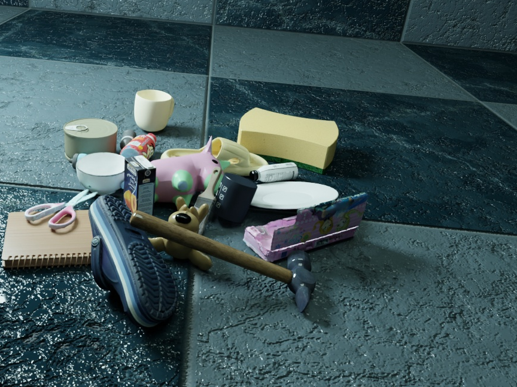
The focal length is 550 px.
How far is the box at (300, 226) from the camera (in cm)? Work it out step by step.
Opposite edges: (244, 242), (367, 204)
True size across the line of sight ≈ 24.2 cm
Apparent size = sqrt((367 - 244)^2 + (242 - 204)^2) = 129 px
Depth = focal length * true size / apparent size = 550 * 24.2 / 129 = 103.2 cm
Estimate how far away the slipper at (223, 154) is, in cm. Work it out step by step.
Opposite edges: (169, 149), (259, 167)
True size across the line of sight ≈ 22.1 cm
Apparent size = sqrt((259 - 169)^2 + (167 - 149)^2) = 92 px
Depth = focal length * true size / apparent size = 550 * 22.1 / 92 = 132.1 cm
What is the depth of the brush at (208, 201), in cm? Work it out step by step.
Opposite edges: (214, 171), (199, 233)
True size across the line of sight ≈ 12.5 cm
Apparent size = sqrt((214 - 199)^2 + (233 - 171)^2) = 64 px
Depth = focal length * true size / apparent size = 550 * 12.5 / 64 = 107.4 cm
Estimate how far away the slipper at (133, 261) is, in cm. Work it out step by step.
Opposite edges: (90, 205), (167, 319)
True size across the line of sight ≈ 22.0 cm
Apparent size = sqrt((167 - 90)^2 + (319 - 205)^2) = 138 px
Depth = focal length * true size / apparent size = 550 * 22.0 / 138 = 87.7 cm
